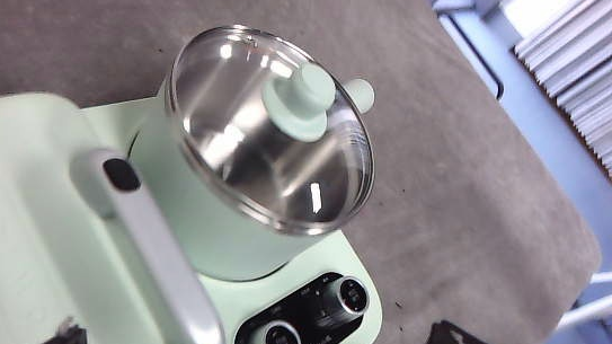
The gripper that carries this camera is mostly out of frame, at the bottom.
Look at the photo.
Which way is the lid at (275, 137) from the hand, and how far along each of the hand's axes? Answer in centimeters. Right: 0.9 cm; up: 0.2 cm; forward: 23.3 cm.
